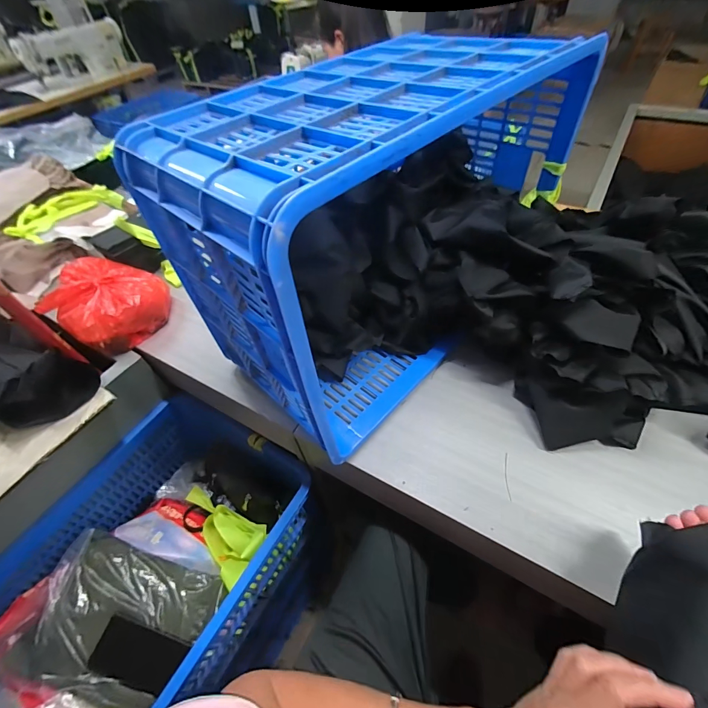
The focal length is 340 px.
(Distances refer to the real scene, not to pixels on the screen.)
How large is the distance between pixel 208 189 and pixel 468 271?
0.414 meters

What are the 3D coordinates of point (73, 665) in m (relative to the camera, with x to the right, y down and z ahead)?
(-0.481, 0.534, 0.589)

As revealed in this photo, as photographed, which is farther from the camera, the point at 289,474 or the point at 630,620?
the point at 289,474

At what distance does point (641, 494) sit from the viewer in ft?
1.604

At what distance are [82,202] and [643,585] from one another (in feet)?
4.822

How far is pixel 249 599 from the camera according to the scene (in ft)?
2.099

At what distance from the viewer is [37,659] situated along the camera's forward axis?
0.591 meters

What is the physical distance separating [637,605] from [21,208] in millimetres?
1510

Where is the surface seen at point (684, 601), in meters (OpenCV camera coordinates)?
(0.289, 0.216, 0.300)

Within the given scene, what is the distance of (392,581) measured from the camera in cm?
53.4

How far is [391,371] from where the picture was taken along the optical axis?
2.028 ft

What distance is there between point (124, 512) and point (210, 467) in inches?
7.83

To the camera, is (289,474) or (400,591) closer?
(400,591)

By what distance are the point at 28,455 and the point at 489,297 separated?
30.77 inches

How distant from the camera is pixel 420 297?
605 millimetres

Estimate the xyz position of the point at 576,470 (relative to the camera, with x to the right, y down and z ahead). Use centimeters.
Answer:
(32.9, 17.3, 51.0)

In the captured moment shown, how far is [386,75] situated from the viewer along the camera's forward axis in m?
0.460

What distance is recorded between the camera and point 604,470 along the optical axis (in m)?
0.508

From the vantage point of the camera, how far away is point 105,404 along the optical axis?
0.630 metres

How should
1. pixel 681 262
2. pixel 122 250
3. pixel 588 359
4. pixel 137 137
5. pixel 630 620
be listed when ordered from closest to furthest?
pixel 630 620 < pixel 137 137 < pixel 588 359 < pixel 681 262 < pixel 122 250

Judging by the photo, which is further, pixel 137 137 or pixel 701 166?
pixel 701 166

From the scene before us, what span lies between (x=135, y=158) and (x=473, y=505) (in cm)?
59.3

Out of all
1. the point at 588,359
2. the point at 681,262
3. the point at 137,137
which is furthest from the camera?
the point at 681,262
